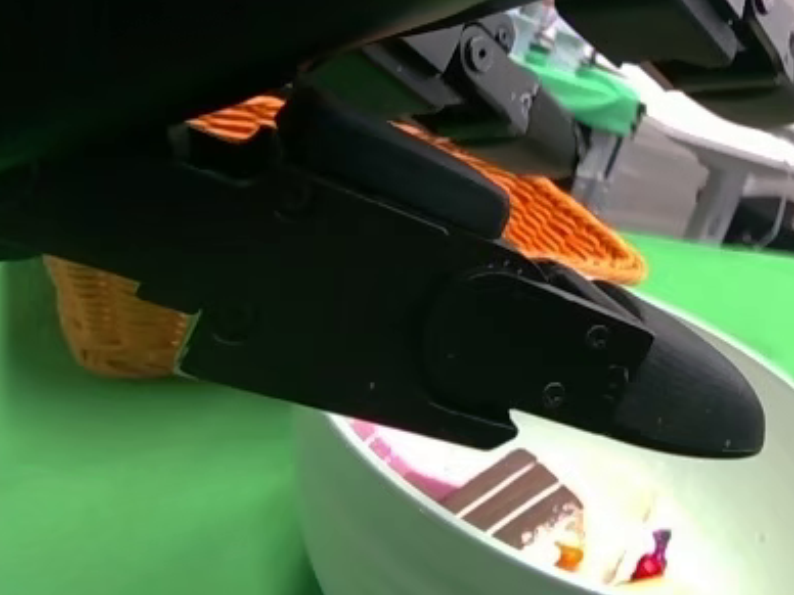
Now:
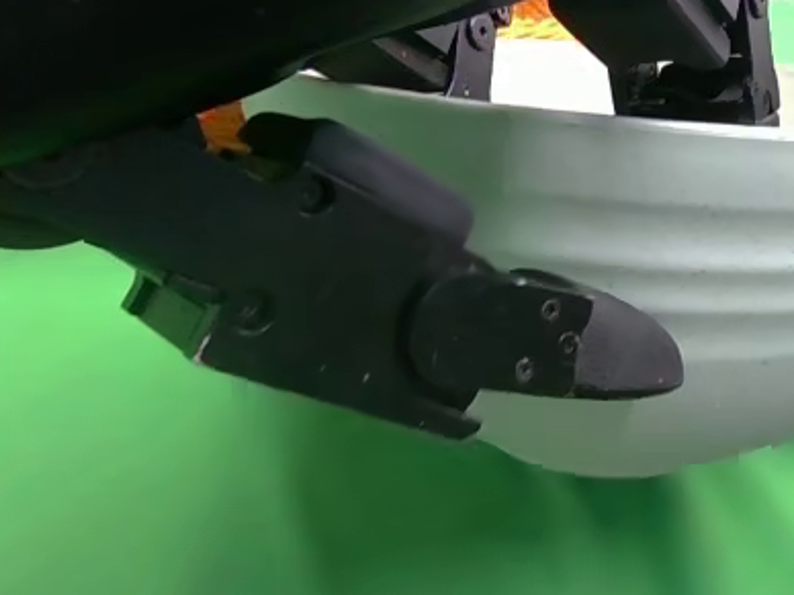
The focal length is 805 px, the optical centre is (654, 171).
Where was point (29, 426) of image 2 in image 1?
out of view
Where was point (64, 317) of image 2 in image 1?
[162, 510]
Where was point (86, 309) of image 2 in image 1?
[182, 504]
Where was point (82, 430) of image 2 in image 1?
out of view
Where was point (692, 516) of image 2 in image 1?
out of view
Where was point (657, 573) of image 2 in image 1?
out of view
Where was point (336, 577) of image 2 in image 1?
out of view
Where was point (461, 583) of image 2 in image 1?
out of view
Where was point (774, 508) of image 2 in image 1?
out of view
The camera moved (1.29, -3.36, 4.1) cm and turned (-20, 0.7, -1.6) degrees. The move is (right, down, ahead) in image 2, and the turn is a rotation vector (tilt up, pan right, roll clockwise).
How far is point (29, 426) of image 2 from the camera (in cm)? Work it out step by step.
Same point in image 1: out of view, so can't triangulate
Depth ≈ 21.8 cm
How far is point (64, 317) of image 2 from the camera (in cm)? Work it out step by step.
Same point in image 1: (162, 510)
Lens distortion: too large to triangulate
Depth ≈ 24.7 cm
